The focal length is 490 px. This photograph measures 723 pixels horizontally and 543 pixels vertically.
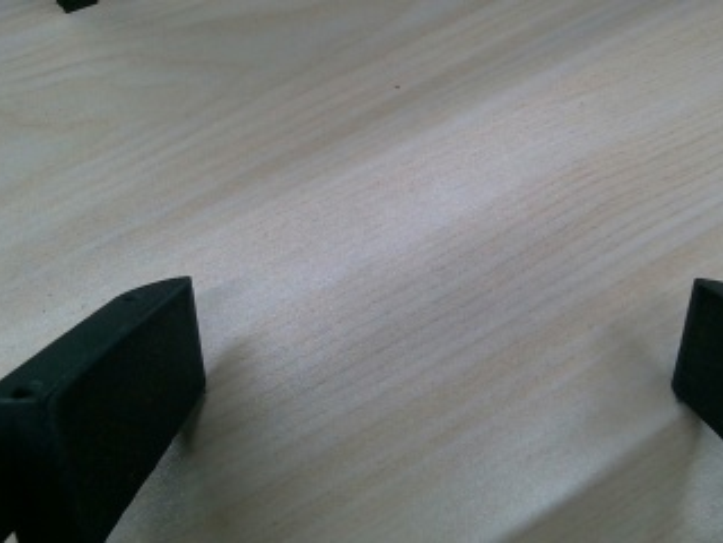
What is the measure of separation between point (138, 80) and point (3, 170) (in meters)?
0.06

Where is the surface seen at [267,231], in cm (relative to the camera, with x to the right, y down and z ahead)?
(-3.3, -1.4, 17.4)

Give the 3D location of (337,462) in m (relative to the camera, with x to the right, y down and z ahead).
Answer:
(-0.007, 0.054, 0.138)

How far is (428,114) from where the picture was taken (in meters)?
0.20

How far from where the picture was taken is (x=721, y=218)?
175 millimetres

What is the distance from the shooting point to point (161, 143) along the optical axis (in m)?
0.19

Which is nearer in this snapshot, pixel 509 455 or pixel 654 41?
pixel 509 455

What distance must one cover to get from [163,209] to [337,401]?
3.68 inches

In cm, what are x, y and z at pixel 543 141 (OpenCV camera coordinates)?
(7.4, -5.3, 19.4)

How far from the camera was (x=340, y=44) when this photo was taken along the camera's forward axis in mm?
224

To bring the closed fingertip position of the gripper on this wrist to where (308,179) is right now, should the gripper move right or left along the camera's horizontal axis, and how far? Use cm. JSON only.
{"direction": "left", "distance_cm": 3.7}

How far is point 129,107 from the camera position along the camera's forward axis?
204 mm

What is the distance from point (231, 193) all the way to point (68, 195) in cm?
5.9

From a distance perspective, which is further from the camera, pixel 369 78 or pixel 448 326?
pixel 369 78

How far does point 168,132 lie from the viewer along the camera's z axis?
19.7cm

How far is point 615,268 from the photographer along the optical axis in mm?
160

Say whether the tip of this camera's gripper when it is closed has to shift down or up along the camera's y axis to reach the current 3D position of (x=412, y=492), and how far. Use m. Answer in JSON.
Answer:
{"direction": "down", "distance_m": 0.054}

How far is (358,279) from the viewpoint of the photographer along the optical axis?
16.3cm

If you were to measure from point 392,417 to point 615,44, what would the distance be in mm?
195

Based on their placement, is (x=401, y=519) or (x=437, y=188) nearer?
(x=401, y=519)

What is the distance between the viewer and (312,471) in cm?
13.8

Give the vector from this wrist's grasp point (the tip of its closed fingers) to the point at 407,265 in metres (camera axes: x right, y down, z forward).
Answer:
(-0.002, -0.008, 0.053)

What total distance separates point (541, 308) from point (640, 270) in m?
0.04

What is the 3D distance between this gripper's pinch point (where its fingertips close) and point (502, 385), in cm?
5.0

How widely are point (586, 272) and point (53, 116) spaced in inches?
8.45
